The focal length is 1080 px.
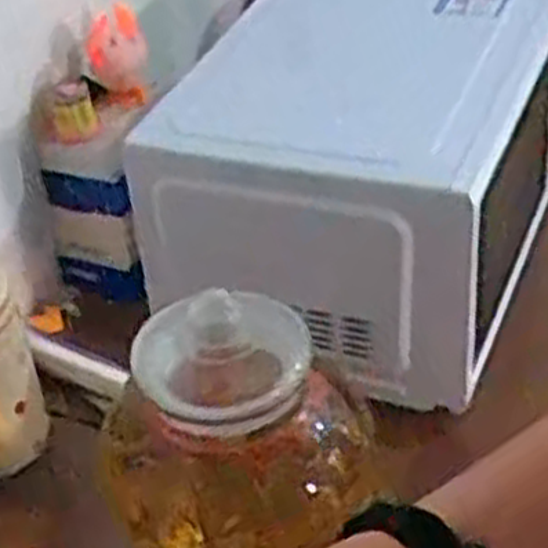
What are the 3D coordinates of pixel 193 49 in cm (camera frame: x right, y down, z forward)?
(-11.5, -31.9, 155.5)

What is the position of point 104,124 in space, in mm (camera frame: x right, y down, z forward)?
(-181, -159, 1151)

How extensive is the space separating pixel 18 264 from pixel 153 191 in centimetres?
25.1

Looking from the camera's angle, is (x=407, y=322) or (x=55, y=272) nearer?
(x=407, y=322)

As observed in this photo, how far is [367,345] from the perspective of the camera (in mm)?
1008

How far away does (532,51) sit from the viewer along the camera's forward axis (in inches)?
42.34

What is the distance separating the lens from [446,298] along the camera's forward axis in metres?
0.99

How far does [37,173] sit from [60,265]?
0.366ft

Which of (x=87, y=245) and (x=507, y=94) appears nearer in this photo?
(x=507, y=94)

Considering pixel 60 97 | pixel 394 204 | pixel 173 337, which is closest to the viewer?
pixel 173 337

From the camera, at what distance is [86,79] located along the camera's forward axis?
1151mm

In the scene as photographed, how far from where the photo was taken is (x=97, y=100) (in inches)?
45.31

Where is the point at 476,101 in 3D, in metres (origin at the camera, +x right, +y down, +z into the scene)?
(0.178, -0.151, 0.983)

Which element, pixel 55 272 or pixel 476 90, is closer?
pixel 476 90

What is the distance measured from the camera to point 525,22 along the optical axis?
1081mm

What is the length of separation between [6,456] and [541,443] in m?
0.65

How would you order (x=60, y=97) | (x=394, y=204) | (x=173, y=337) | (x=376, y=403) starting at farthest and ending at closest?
(x=60, y=97)
(x=376, y=403)
(x=394, y=204)
(x=173, y=337)

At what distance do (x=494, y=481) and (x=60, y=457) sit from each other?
2.229 feet

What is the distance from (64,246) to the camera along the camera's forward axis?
1.17m

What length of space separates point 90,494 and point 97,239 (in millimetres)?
286

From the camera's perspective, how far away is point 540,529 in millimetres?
429

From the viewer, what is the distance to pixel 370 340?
3.305 feet

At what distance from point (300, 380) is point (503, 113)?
1.260 feet
